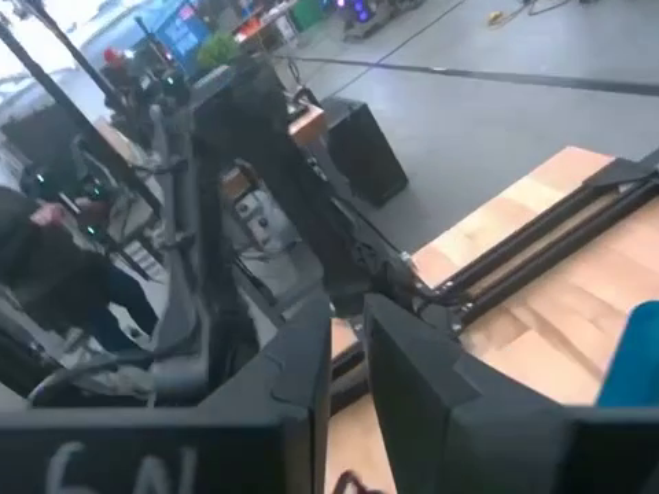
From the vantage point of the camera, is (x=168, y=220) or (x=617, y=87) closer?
(x=168, y=220)

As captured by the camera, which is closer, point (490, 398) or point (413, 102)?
point (490, 398)

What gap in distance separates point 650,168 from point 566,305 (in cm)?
22.8

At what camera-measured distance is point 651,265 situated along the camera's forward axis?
0.515m

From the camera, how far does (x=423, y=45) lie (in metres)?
4.675

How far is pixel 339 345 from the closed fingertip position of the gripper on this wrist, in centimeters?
57.2

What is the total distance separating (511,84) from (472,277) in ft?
9.194

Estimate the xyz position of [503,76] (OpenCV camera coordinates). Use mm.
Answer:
(1214, -1198, 3153)

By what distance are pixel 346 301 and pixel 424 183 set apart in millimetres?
2233

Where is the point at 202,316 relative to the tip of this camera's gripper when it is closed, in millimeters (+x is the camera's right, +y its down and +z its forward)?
(-93, 30, 193)

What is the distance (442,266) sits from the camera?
699 millimetres

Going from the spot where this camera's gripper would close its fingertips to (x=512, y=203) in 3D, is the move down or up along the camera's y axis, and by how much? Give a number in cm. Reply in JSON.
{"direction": "up", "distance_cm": 8.7}

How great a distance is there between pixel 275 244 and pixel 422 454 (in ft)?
8.593

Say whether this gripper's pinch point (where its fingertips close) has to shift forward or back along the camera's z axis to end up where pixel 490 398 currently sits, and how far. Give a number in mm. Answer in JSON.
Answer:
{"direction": "back", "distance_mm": 48}

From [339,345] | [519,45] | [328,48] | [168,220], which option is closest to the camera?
[168,220]

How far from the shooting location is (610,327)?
1.602 feet

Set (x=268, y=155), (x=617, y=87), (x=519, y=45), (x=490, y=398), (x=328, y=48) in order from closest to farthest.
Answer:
(x=490, y=398) → (x=268, y=155) → (x=617, y=87) → (x=519, y=45) → (x=328, y=48)

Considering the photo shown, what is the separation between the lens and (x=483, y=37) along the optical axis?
3.909 meters

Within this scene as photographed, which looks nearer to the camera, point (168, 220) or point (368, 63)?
point (168, 220)

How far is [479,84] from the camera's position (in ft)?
10.722

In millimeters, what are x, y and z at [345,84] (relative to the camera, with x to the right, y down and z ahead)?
(167, -1766, 4813)

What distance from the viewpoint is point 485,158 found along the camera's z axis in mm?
2504

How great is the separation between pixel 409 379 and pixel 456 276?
587 millimetres

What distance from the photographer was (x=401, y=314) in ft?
0.306

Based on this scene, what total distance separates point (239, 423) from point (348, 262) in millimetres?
467

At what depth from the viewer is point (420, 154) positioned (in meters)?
2.959

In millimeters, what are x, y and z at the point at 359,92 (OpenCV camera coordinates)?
(305, -1619, 4658)
